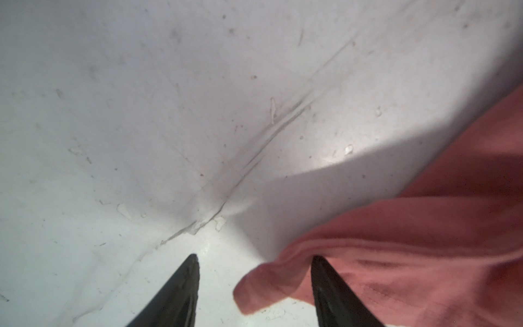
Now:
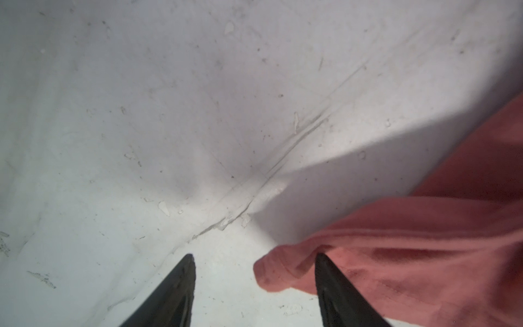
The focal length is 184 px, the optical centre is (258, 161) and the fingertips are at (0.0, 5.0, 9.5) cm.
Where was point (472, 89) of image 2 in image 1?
[475, 72]
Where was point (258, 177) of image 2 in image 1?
[231, 174]
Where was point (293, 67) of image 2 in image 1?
[268, 41]
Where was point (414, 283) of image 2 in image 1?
[403, 286]
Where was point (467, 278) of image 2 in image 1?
[454, 278]
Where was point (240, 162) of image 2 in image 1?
[209, 158]
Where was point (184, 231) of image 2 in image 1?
[151, 236]
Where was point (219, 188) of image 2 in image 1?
[187, 188]
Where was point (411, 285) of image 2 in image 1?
[399, 288]
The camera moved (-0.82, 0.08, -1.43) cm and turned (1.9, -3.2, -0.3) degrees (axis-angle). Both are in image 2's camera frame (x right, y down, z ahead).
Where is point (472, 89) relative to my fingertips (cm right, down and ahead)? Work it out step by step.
Same point in image 1: (475, 72)
Lens distortion: small
Without the rotation = (475, 72) rotated by (-1.9, 3.2, 0.3) degrees = (498, 75)
Disparity in x = 498 − 472 = 26 px
Pixels from centre = 498 − 258 = 240 px
Depth = (focal length × move right − pixels from centre × move ahead) ÷ disparity = (184 × (-0.82) − 240 × (-1.43)) ÷ 26 = (-150.88 − (-343.2)) ÷ 26 = 192.32 ÷ 26 = 7.4 cm
Right of the camera ≈ 8.7 cm
Down from the camera ≈ -2.7 cm
From the fingertips = (right, down, depth) − fingertips = (8.7, -2.7, 7.4) − (0.0, 5.0, 9.5) = (8.7, -7.7, -2.1) cm
If I closed now, would that point be between the fingertips? no
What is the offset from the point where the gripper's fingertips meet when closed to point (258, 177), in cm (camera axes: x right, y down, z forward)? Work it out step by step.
Same point in image 1: (231, 174)
Lens distortion: small
Without the rotation = (231, 174) rotated by (-1.9, 3.2, 0.3) degrees = (241, 180)
Disparity in x = 241 − 258 = -17 px
Pixels from centre = 241 − 258 = -17 px
Depth = (focal length × move right − pixels from centre × move ahead) ÷ disparity = (184 × (-0.82) − (-17) × (-1.43)) ÷ (-17) = (-150.88 − 24.31) ÷ (-17) = -175.19 ÷ (-17) = 10.3 cm
Right of the camera = (x − centre x) × depth ÷ focal length = (258 − 258) × 10.3 ÷ 184 = 0.0 cm
Down from the camera = (y − centre y) × depth ÷ focal length = (177 − 161) × 10.3 ÷ 184 = 0.9 cm
From the fingertips = (right, down, depth) − fingertips = (0.0, 0.9, 10.3) − (0.0, 5.0, 9.5) = (0.0, -4.1, 0.8) cm
If I closed now, would that point be between the fingertips? no
